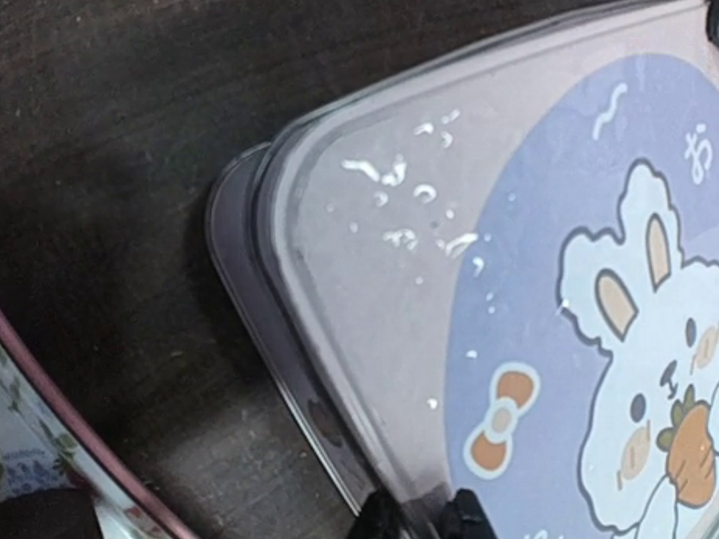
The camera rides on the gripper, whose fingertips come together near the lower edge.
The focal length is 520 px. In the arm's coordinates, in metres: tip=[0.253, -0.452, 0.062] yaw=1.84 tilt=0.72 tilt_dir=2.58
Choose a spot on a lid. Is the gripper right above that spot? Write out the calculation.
Lid: at (531, 240)
Going straight down, the gripper lands at: (420, 512)
Gap right in the picture ≈ 0.024 m
Gap up in the picture ≈ 0.054 m
Picture right, in the arm's axes = (cos(yaw), sin(yaw)) = (cos(1.84), sin(1.84)) = (-0.266, 0.964)
Picture up, in the arm's axes = (-sin(yaw), cos(yaw)) = (-0.964, -0.266)
Move = gap right × picture right + gap up × picture up = 0.024 × (-0.266, 0.964) + 0.054 × (-0.964, -0.266) = (-0.058, 0.009) m
New position = tip + move = (0.253, -0.452) + (-0.058, 0.009) = (0.195, -0.443) m
Distance to move = √((-0.058)² + 0.009²) = 0.059 m
Lined up (within 0.02 m)? 0.059 ≥ 0.02, so no
